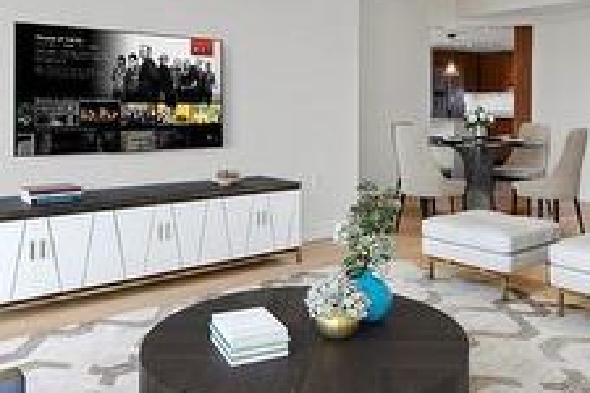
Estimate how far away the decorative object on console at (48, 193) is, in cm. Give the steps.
Endpoints: (20, 194), (84, 190)
Physical size ≈ 37.9 cm
Apparent size = √((84 − 20)² + (194 − 190)²) = 64 px
Focal length ≈ 630 px
Distance = focal length × physical size / apparent size = 630 × 37.9 / 64 = 373.1 cm
